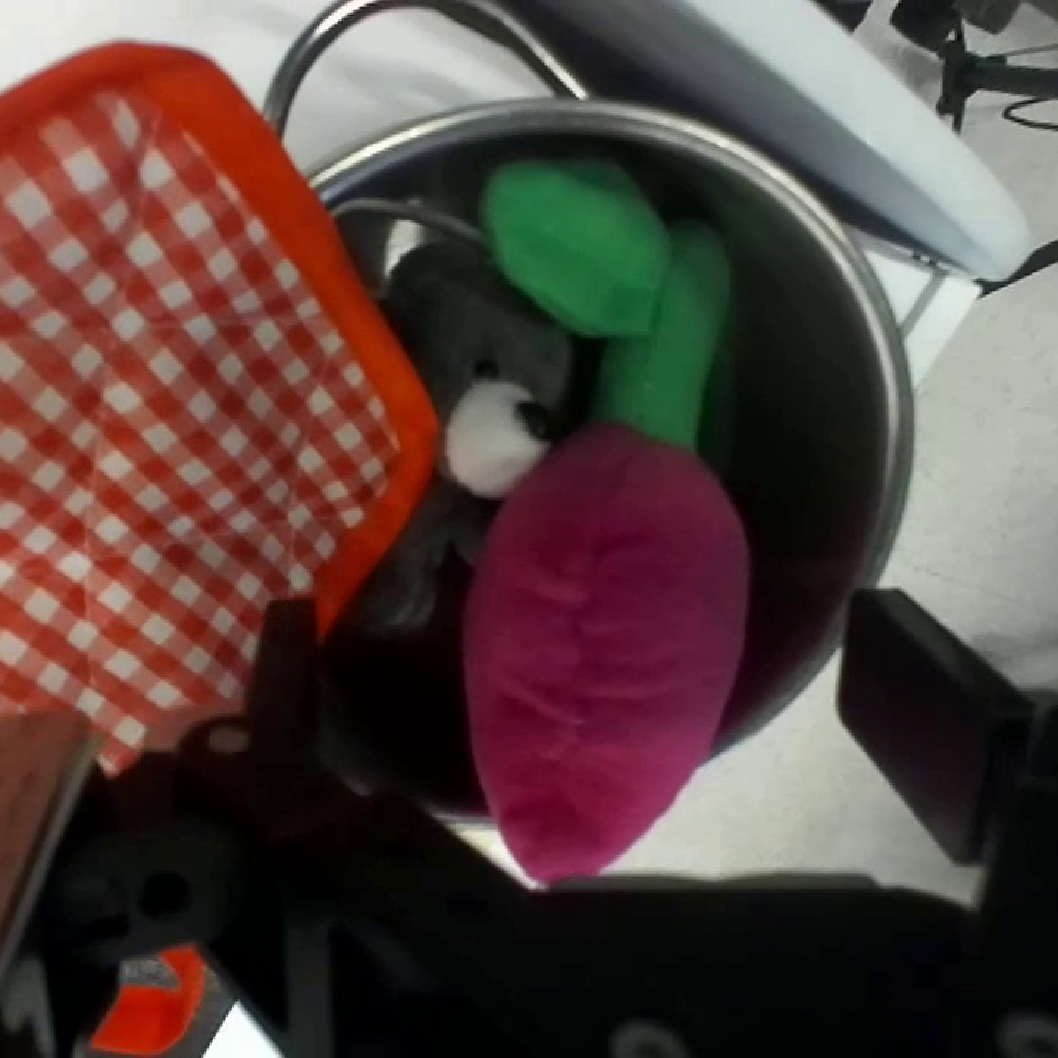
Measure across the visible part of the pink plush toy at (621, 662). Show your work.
Actual span ~ 4.2 cm
Endpoints: (466, 622), (729, 691)
Apparent span = sqrt((729 - 466)**2 + (691 - 622)**2) = 272 px
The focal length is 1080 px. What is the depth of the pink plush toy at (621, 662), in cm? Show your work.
Depth = focal length * actual span / apparent span = 1080 * 4.2 / 272 = 16.7 cm
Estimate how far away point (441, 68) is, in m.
0.198
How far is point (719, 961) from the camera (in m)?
0.086
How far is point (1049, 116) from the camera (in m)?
1.006
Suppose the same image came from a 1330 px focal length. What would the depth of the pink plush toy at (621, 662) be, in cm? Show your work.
Depth = focal length * actual span / apparent span = 1330 * 4.2 / 272 = 20.5 cm
